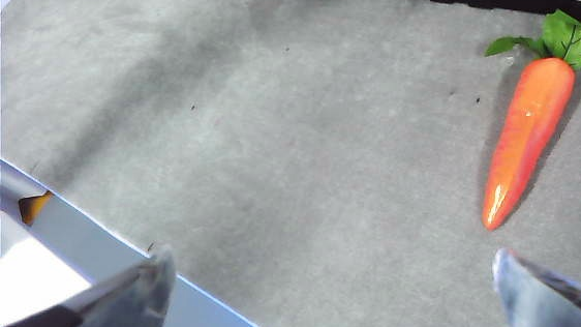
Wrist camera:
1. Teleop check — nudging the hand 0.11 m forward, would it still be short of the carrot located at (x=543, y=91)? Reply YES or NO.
YES
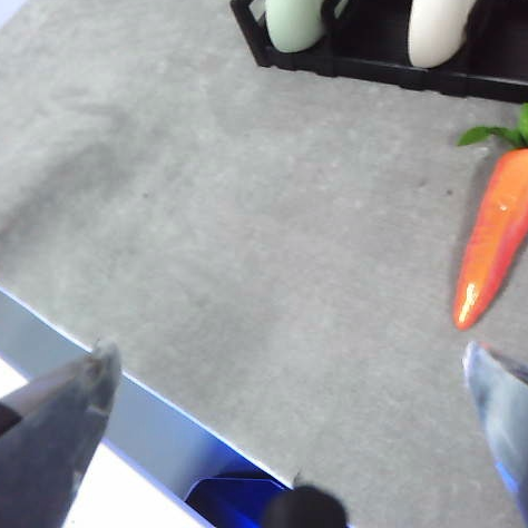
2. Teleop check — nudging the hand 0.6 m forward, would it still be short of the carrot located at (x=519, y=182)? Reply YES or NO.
NO
